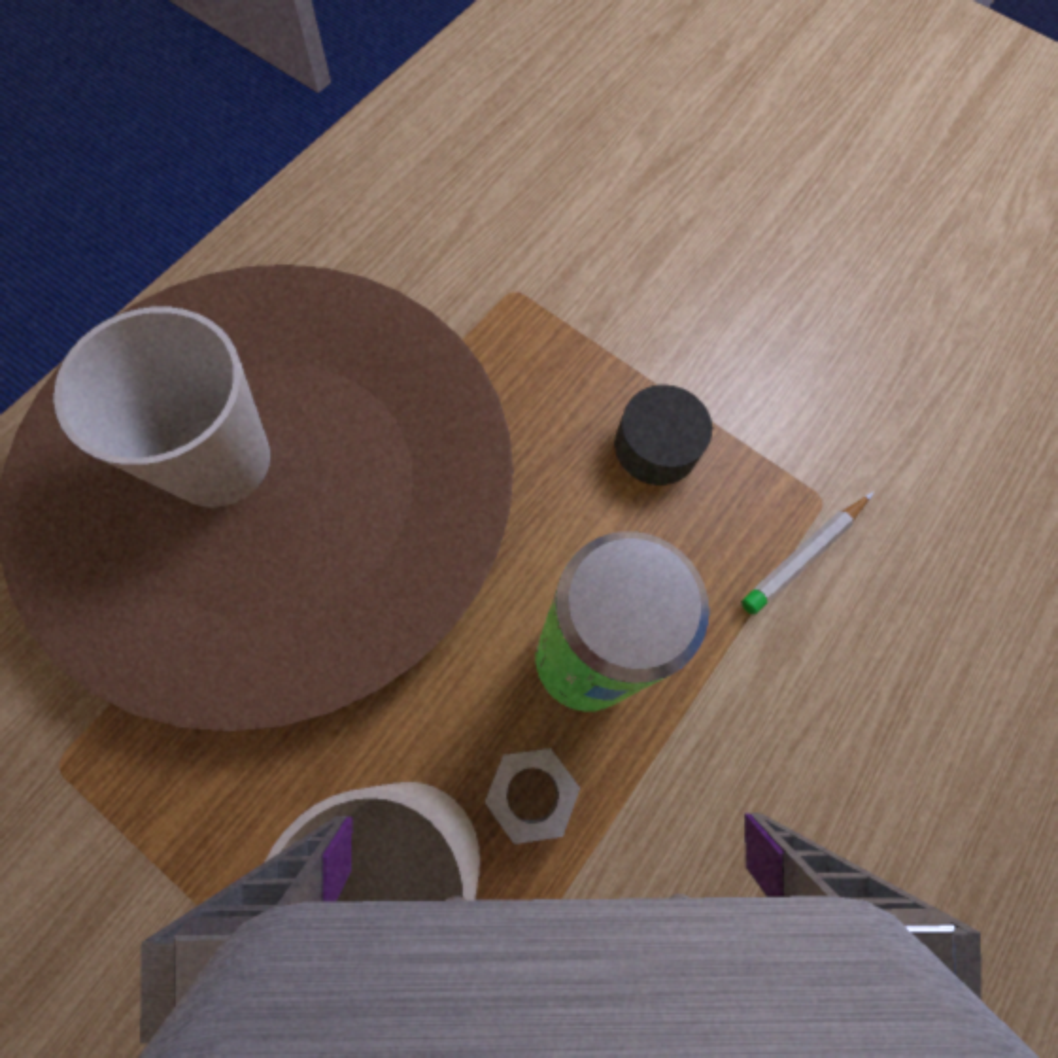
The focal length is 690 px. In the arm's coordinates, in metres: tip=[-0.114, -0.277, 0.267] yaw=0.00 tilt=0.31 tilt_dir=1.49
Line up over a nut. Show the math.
Nut: pixel (562, 796)
Where the gripper would land: (521, 802)
Gap right in the picture ~ 0.018 m
Gap up in the picture ~ 0.004 m
Picture right, in the arm's axes = (cos(yaw), sin(yaw)) = (cos(0.00), sin(0.00)) = (1.000, 0.000)
Picture up, in the arm's axes = (-sin(yaw), cos(yaw)) = (0.000, 1.000)
Move = gap right * picture right + gap up * picture up = 0.018 * (1.000, 0.000) + 0.004 * (0.000, 1.000) = (0.018, 0.004) m
Target = tip + move = (-0.114, -0.277) + (0.018, 0.004) = (-0.096, -0.273) m
Length of the move = sqrt(0.018**2 + 0.004**2) = 0.018 m
Lined up already (within 0.02 m)? 0.018 < 0.02, so yes
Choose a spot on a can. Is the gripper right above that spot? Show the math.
Can: pixel (620, 620)
Where the gripper would land: (521, 802)
Gap right in the picture ~ 0.029 m
Gap up in the picture ~ 0.063 m
Picture right, in the arm's axes = (cos(yaw), sin(yaw)) = (cos(0.00), sin(0.00)) = (1.000, 0.000)
Picture up, in the arm's axes = (-sin(yaw), cos(yaw)) = (0.000, 1.000)
Move = gap right * picture right + gap up * picture up = 0.029 * (1.000, 0.000) + 0.063 * (0.000, 1.000) = (0.029, 0.063) m
Target = tip + move = (-0.114, -0.277) + (0.029, 0.063) = (-0.085, -0.214) m
Length of the move = sqrt(0.029**2 + 0.063**2) = 0.069 m
Lined up (within 0.02 m)? 0.069 >= 0.02, so no
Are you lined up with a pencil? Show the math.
Pencil: pixel (802, 558)
Where the gripper would land: (521, 802)
Gap right in the picture ~ 0.152 m
Gap up in the picture ~ 0.122 m
Picture right, in the arm's axes = (cos(yaw), sin(yaw)) = (cos(0.00), sin(0.00)) = (1.000, 0.000)
Picture up, in the arm's axes = (-sin(yaw), cos(yaw)) = (0.000, 1.000)
Move = gap right * picture right + gap up * picture up = 0.152 * (1.000, 0.000) + 0.122 * (0.000, 1.000) = (0.152, 0.122) m
Target = tip + move = (-0.114, -0.277) + (0.152, 0.122) = (0.038, -0.155) m
Length of the move = sqrt(0.152**2 + 0.122**2) = 0.195 m
Lined up (within 0.02 m)? 0.195 >= 0.02, so no
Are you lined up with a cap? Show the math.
Cap: pixel (662, 435)
Where the gripper would land: (521, 802)
Gap right in the picture ~ 0.076 m
Gap up in the picture ~ 0.186 m
Picture right, in the arm's axes = (cos(yaw), sin(yaw)) = (cos(0.00), sin(0.00)) = (1.000, 0.000)
Picture up, in the arm's axes = (-sin(yaw), cos(yaw)) = (0.000, 1.000)
Move = gap right * picture right + gap up * picture up = 0.076 * (1.000, 0.000) + 0.186 * (0.000, 1.000) = (0.076, 0.186) m
Target = tip + move = (-0.114, -0.277) + (0.076, 0.186) = (-0.038, -0.091) m
Length of the move = sqrt(0.076**2 + 0.186**2) = 0.201 m
Lined up (within 0.02 m)? 0.201 >= 0.02, so no
